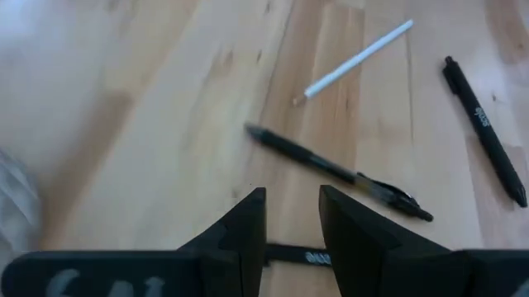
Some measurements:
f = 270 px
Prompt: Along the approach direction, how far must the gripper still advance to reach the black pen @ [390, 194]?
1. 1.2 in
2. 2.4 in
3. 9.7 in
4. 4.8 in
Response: 2

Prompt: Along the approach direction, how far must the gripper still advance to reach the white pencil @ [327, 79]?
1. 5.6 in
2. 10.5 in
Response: 1

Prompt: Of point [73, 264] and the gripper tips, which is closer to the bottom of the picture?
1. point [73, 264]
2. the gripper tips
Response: 1

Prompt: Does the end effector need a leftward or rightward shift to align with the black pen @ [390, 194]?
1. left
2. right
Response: 2

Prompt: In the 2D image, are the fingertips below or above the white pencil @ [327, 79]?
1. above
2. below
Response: 2

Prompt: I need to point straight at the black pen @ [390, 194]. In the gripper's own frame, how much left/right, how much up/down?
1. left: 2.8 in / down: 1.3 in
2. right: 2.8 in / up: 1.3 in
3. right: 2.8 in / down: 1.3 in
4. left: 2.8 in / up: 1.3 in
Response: 3

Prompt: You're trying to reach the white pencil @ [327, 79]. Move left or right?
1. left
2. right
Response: 2

